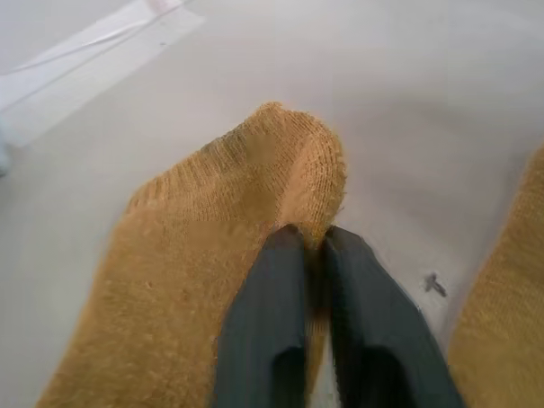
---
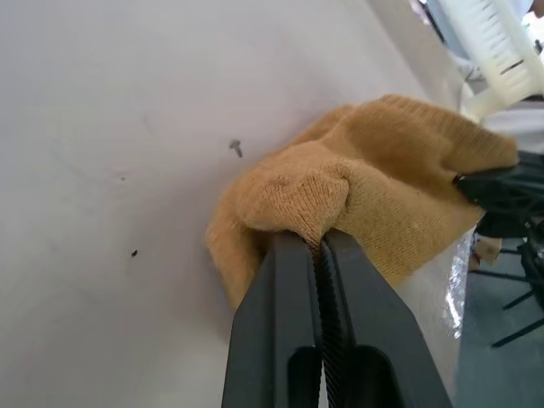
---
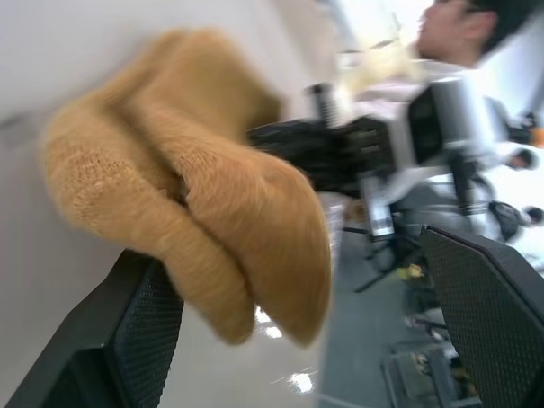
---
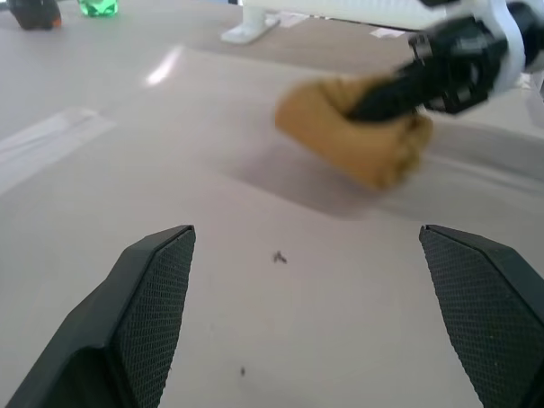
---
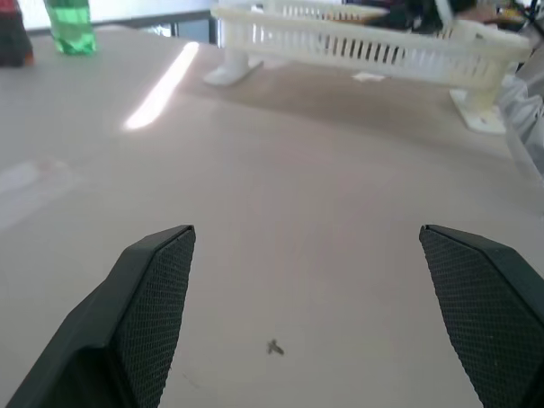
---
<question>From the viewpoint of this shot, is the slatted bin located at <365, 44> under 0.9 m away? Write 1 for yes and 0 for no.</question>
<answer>1</answer>
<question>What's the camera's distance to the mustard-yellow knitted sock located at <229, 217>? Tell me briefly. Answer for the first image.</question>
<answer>It's 0.122 m away.</answer>
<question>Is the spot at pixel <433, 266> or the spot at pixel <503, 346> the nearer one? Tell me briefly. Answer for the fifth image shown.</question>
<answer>Closer: the spot at pixel <503, 346></answer>
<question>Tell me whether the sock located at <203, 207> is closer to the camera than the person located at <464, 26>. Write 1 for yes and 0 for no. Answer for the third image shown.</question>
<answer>1</answer>
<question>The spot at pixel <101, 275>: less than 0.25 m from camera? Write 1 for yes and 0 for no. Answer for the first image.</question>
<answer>1</answer>
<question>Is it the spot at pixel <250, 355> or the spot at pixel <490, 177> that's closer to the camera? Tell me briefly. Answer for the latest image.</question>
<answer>The spot at pixel <250, 355> is closest.</answer>
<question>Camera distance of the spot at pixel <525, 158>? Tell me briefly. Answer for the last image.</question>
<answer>0.362 m, roughly.</answer>
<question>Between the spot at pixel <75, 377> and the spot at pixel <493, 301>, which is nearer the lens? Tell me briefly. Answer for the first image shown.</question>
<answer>The spot at pixel <75, 377>, by the look of it.</answer>
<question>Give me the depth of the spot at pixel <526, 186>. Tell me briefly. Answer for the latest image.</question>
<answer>Close to 0.311 m.</answer>
